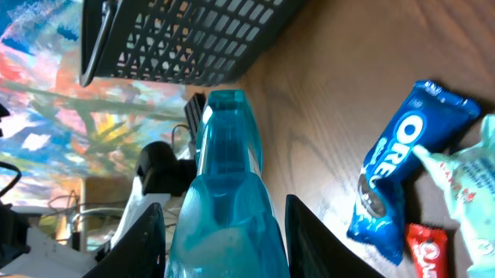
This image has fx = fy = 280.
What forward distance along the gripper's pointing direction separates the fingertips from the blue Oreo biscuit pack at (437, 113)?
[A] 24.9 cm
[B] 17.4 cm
B

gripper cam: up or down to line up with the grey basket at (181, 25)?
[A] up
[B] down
A

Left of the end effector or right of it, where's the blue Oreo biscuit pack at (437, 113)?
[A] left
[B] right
B

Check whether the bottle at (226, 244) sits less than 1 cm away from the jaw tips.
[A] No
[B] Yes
A

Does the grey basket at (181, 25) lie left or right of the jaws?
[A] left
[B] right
A

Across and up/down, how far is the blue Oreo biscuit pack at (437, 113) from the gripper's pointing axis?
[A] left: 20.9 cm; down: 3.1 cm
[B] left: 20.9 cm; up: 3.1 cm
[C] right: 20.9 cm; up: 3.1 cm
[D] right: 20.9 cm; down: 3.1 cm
D

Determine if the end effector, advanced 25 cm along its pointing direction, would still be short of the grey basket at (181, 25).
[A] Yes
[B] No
A

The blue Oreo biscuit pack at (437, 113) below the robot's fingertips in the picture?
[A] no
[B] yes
A

